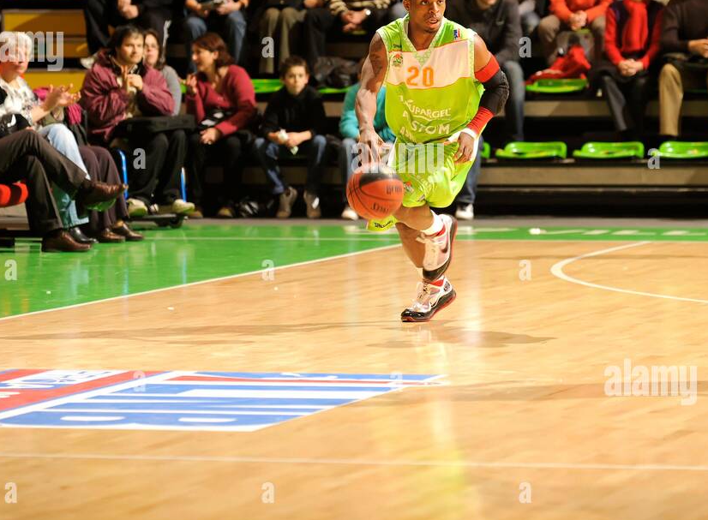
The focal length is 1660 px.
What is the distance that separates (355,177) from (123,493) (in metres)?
3.59

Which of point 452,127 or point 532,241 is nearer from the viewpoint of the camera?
point 452,127

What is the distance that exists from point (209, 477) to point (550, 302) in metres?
4.59

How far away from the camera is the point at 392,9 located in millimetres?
15779

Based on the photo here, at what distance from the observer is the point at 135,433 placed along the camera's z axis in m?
5.90

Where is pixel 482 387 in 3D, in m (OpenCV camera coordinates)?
(0.52, 0.52, 6.78)

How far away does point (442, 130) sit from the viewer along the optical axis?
8652 mm

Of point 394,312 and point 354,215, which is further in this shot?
point 354,215

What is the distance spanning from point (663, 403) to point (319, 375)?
5.02 ft

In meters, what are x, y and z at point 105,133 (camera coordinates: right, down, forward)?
(-2.08, -1.06, 13.96)

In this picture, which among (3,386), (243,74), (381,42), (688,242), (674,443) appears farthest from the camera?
(243,74)

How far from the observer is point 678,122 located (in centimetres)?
1495

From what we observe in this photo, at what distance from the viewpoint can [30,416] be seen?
6.26m

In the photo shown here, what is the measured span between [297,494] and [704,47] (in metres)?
10.5

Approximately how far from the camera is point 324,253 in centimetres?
1244

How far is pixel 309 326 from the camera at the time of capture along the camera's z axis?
28.3ft

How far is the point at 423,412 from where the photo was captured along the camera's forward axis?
20.5 ft

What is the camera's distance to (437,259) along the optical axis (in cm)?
868

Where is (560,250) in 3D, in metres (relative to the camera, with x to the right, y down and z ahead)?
(1.55, -0.07, 12.48)

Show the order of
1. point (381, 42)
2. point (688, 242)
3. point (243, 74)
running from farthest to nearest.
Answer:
point (243, 74), point (688, 242), point (381, 42)

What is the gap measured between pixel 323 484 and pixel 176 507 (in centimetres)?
51

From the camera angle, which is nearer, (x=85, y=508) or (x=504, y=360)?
(x=85, y=508)

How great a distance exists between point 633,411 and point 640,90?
9119 mm
